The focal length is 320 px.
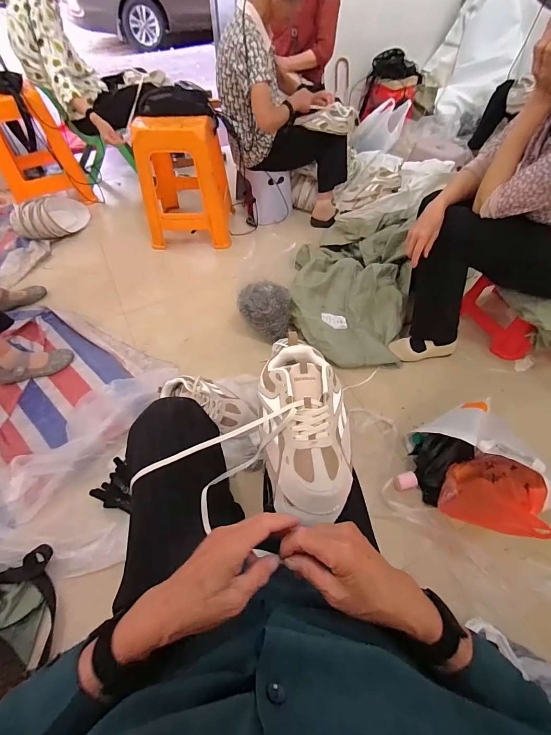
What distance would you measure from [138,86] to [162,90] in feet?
2.391

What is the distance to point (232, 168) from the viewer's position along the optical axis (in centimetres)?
188.1

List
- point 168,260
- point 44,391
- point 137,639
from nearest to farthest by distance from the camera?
point 137,639 → point 44,391 → point 168,260

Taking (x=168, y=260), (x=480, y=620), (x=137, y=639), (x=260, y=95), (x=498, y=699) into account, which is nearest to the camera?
(x=137, y=639)

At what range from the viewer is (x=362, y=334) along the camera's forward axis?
46.24 inches

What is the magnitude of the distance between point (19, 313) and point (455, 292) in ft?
5.410

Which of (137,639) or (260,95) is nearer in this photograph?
(137,639)

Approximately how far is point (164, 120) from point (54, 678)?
1556 mm

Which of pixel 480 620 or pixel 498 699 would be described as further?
pixel 480 620

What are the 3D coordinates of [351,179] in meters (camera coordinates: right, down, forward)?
(0.432, -1.068, 1.842)

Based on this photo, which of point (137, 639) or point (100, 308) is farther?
point (100, 308)

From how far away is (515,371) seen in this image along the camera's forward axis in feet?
3.854

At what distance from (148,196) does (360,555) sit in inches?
60.98

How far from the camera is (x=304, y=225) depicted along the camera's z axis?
1711mm

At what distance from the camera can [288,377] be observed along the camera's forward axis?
0.496 meters

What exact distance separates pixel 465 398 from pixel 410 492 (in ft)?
1.320

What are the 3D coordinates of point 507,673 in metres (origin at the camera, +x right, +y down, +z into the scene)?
(0.230, 0.302, 0.320)

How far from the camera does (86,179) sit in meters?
1.798

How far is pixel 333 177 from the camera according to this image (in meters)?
1.656

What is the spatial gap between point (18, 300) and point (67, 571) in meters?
1.112

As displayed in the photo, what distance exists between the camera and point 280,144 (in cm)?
154.4

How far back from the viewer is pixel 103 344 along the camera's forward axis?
1231 mm

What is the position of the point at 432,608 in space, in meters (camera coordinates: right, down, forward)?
(0.153, 0.236, 0.317)
